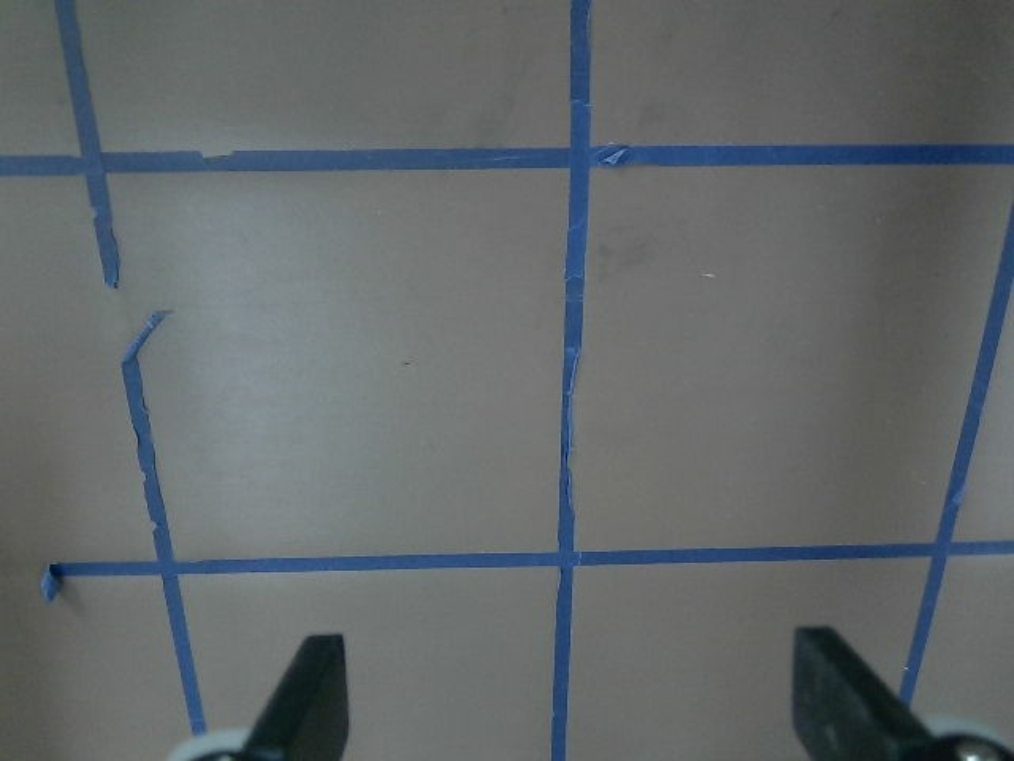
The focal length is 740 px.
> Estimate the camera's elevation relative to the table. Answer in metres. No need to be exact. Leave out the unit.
0.39
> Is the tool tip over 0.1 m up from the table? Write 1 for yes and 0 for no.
1
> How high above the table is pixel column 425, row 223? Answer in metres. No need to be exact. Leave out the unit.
0.00
